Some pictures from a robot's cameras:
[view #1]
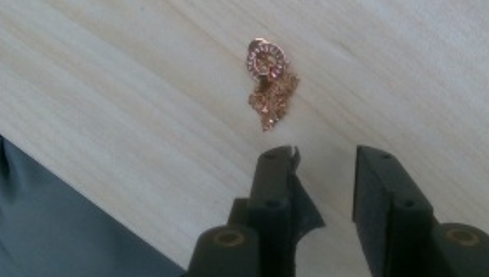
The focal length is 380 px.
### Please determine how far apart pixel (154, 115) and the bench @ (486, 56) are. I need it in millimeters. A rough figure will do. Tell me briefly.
Straight line: 108 mm.

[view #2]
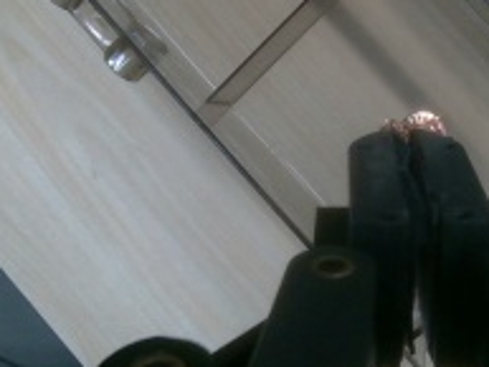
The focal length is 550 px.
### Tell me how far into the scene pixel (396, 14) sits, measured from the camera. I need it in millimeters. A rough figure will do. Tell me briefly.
Close to 197 mm.

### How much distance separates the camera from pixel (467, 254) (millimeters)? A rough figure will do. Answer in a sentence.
Its depth is about 75 mm.

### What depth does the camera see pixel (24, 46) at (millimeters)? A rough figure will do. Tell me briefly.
Somewhere near 241 mm.

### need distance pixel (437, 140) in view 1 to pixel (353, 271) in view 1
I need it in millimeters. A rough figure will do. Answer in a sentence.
It's about 54 mm.

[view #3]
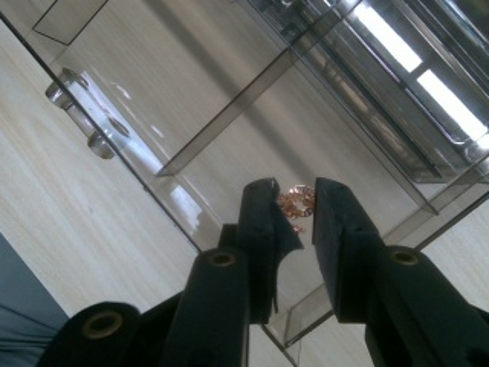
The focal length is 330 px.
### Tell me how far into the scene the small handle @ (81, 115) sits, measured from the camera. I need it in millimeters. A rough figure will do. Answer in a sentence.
It's 123 mm away.

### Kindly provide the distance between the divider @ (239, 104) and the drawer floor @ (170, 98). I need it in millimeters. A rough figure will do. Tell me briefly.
Around 42 mm, point to point.

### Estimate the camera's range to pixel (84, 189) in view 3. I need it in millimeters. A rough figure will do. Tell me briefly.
213 mm.

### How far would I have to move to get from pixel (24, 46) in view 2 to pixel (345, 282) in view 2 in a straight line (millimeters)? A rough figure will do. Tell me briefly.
Roughly 211 mm.

